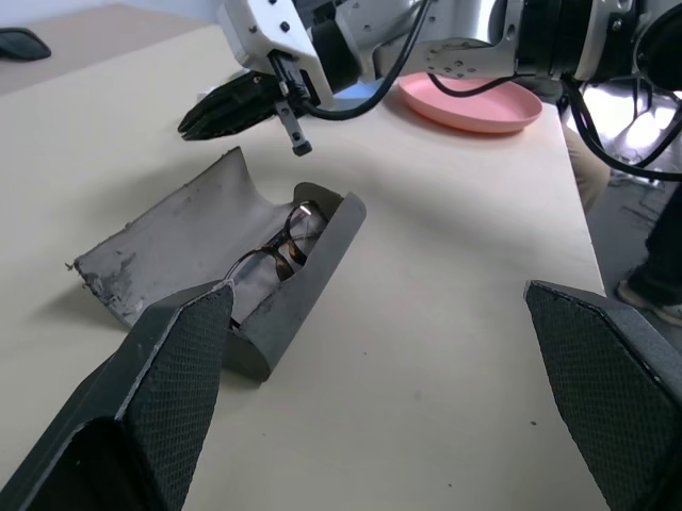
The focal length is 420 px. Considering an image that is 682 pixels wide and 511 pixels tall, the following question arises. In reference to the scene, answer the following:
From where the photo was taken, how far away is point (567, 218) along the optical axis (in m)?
0.38

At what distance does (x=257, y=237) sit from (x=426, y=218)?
14.1 cm

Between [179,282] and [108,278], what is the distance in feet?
0.14

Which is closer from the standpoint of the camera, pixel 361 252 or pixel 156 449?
pixel 156 449

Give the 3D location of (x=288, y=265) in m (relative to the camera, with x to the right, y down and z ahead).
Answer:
(-0.036, 0.006, 0.273)

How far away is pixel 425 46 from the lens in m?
0.29

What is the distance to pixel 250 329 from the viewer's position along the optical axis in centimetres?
19.6

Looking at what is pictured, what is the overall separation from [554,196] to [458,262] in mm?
170

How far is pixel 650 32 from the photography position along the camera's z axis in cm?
25.0

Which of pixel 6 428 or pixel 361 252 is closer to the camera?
pixel 6 428

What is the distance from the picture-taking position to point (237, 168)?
1.039ft

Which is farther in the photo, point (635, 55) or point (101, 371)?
point (635, 55)

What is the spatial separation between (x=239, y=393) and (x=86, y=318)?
102mm

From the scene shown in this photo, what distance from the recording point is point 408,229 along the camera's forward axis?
0.34 meters

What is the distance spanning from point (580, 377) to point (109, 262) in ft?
0.77

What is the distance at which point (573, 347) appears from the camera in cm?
8.2

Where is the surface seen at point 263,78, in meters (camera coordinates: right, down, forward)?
(-0.053, -0.119, 0.277)

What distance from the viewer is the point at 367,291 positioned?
281 mm

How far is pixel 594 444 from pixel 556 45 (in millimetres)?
279

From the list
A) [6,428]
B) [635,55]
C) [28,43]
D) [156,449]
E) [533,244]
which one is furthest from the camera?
[28,43]

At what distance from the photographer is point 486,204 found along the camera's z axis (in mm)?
383

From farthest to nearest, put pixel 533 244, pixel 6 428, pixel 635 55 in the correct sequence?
pixel 533 244 → pixel 635 55 → pixel 6 428

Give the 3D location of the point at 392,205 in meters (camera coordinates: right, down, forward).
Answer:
(0.042, -0.044, 0.362)
